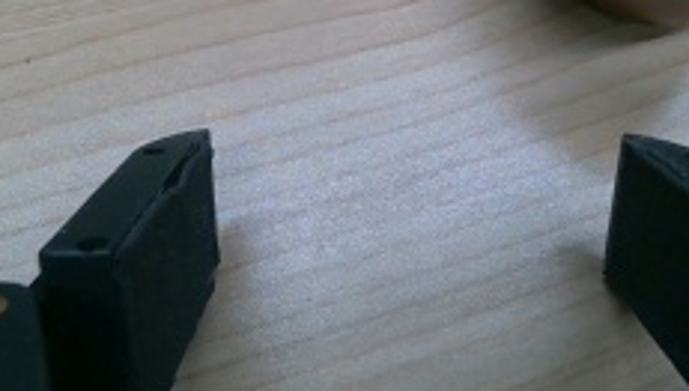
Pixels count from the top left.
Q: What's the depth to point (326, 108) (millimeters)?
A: Approximately 122 mm.
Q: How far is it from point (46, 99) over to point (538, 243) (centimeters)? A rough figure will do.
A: Approximately 9 cm.
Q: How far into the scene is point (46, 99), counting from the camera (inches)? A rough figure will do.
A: Approximately 5 in.
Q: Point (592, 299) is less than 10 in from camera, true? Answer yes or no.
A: Yes.
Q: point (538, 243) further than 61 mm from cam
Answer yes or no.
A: Yes.
